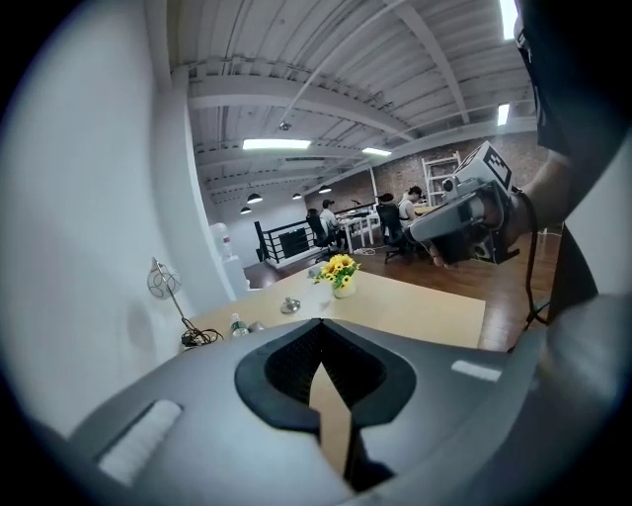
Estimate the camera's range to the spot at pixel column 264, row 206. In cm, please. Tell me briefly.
The camera sees the spot at pixel column 264, row 206 at a depth of 502.4 centimetres.
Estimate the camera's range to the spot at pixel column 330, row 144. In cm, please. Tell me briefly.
The camera sees the spot at pixel column 330, row 144 at a depth of 362.8 centimetres.
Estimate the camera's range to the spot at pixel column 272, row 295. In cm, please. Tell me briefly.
The camera sees the spot at pixel column 272, row 295 at a depth of 80.1 centimetres.
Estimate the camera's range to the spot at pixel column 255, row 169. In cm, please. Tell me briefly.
The camera sees the spot at pixel column 255, row 169 at a depth of 405.1 centimetres.
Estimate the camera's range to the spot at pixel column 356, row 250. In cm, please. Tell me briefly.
The camera sees the spot at pixel column 356, row 250 at a depth of 357.3 centimetres.
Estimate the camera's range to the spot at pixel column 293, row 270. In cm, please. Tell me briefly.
The camera sees the spot at pixel column 293, row 270 at a depth of 322.7 centimetres.
